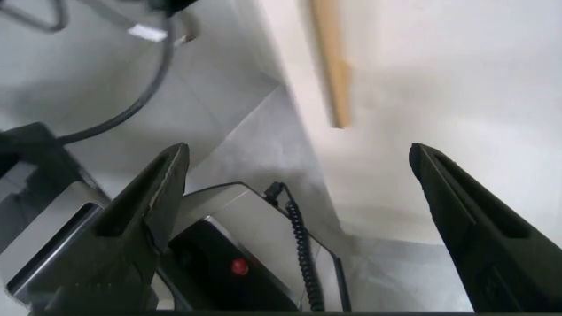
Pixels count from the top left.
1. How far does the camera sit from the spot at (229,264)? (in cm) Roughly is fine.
About 68 centimeters from the camera.
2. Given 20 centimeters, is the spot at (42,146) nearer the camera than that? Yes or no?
No.
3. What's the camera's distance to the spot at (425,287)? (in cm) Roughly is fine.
61 centimeters.
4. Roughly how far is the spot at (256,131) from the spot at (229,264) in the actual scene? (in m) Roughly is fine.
Roughly 0.42 meters.
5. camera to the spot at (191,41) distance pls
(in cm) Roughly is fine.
The spot at (191,41) sits about 68 centimeters away.
